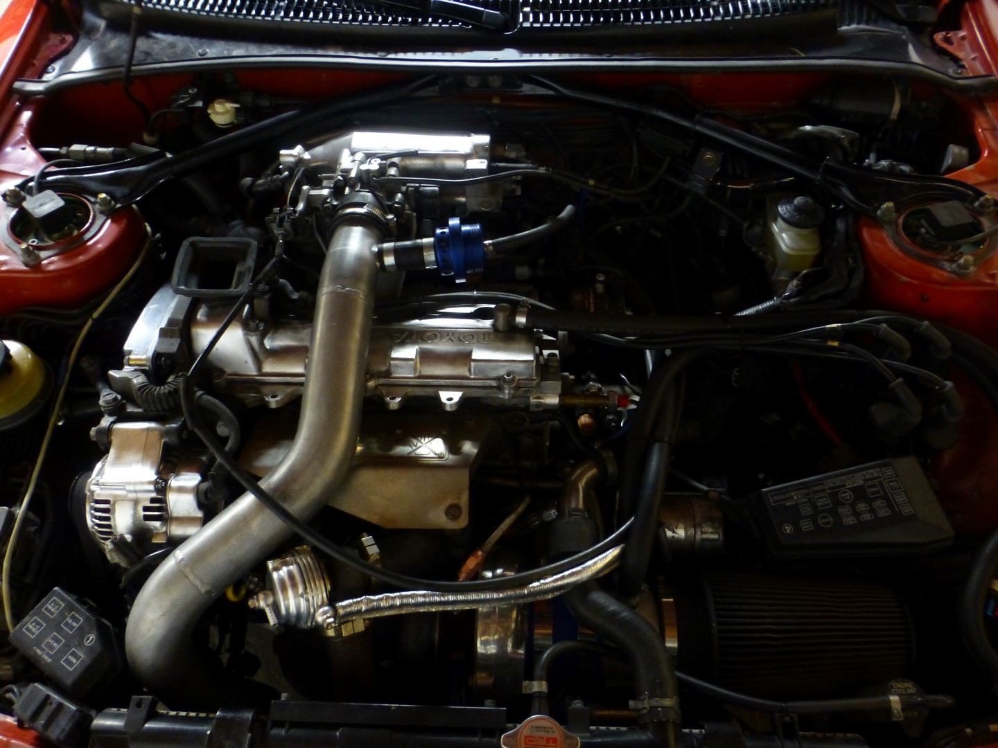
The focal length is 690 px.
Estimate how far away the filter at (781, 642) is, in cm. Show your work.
Edges: (678, 629), (914, 647)
True span ≈ 27.0 cm
Span in the image = √((914 - 678)² + (647 - 629)²) = 237 px
Depth = focal length × true span / span in the image = 690 × 27.0 / 237 = 78.6 cm
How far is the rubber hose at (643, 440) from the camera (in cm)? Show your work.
Edges: (692, 348), (618, 521)
True span ≈ 20.9 cm
Span in the image = √((692 - 618)² + (521 - 348)²) = 188 px
Depth = focal length × true span / span in the image = 690 × 20.9 / 188 = 76.7 cm
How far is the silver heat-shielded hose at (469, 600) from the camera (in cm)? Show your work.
Edges: (316, 622), (616, 564)
True span ≈ 32.3 cm
Span in the image = √((616 - 316)² + (622 - 564)²) = 306 px
Depth = focal length × true span / span in the image = 690 × 32.3 / 306 = 72.8 cm
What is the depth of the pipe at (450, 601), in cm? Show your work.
Edges: (319, 625), (616, 566)
True span ≈ 32.1 cm
Span in the image = √((616 - 319)² + (625 - 566)²) = 303 px
Depth = focal length × true span / span in the image = 690 × 32.1 / 303 = 73.1 cm
